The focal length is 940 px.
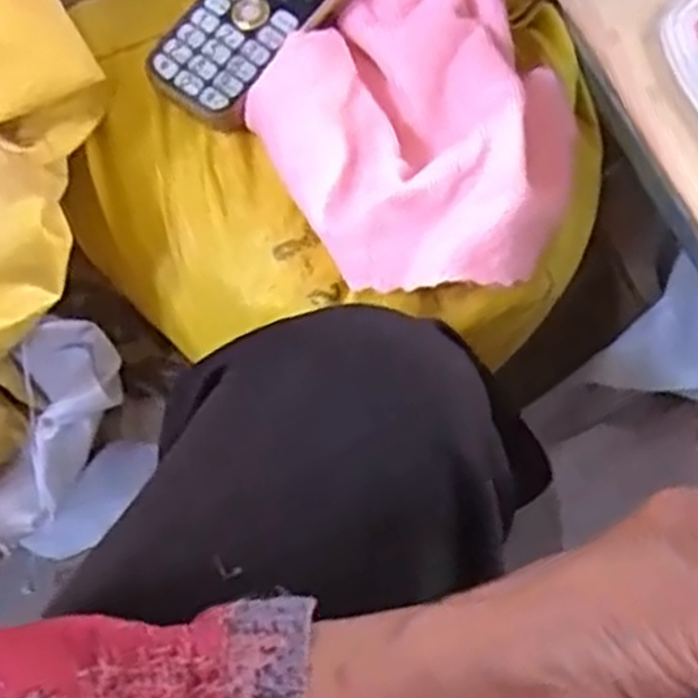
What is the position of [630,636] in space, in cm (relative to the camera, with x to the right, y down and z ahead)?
(7.6, 7.7, 24.8)

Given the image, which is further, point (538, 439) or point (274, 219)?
point (538, 439)

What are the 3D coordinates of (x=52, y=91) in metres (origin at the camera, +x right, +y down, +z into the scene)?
(-0.136, -0.118, 0.438)

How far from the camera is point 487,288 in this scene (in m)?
0.455

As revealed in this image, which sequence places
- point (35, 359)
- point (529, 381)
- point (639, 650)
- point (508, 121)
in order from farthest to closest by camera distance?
1. point (529, 381)
2. point (35, 359)
3. point (508, 121)
4. point (639, 650)

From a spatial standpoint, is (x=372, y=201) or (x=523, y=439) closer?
(x=372, y=201)

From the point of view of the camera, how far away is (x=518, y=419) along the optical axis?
1.938 ft

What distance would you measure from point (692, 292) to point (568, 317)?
0.237 feet

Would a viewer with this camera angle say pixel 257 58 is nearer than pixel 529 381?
Yes

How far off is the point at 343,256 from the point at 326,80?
3.56 inches

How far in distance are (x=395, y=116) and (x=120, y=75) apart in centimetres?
15.1

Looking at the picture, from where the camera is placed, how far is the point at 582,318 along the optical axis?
1.816ft

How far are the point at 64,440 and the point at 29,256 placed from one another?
5.32 inches

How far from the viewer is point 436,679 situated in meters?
0.266

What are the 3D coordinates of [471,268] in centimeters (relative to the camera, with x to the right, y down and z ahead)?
(5.7, -3.7, 42.9)

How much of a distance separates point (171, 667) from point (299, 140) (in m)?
0.250

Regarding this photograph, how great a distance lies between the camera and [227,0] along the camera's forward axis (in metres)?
0.474

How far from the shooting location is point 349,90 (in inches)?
18.21

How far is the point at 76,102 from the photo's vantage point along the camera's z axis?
481 millimetres

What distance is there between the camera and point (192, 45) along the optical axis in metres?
0.468

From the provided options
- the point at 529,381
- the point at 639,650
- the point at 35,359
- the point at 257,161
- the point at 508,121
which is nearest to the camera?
the point at 639,650

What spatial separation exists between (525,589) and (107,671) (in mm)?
131

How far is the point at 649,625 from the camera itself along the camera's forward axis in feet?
0.811
